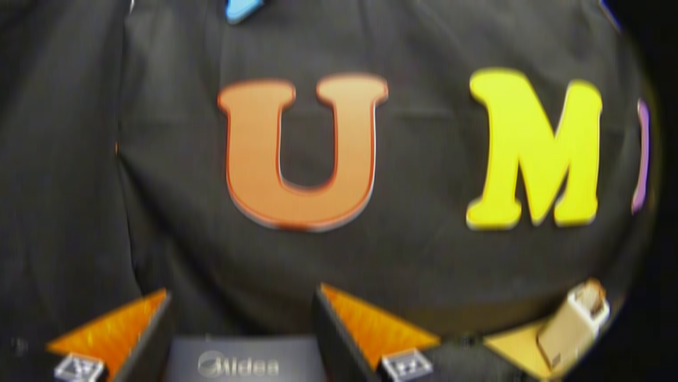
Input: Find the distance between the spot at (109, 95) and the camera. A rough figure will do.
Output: 0.47 m
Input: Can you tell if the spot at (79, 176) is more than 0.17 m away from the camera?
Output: Yes
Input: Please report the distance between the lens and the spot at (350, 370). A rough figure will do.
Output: 0.09 m
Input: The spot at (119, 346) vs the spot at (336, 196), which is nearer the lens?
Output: The spot at (119, 346)
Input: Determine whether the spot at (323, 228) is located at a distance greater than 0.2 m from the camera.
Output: Yes
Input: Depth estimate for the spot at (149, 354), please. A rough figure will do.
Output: 0.08 m
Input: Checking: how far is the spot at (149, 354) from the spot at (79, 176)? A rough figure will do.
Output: 0.61 m
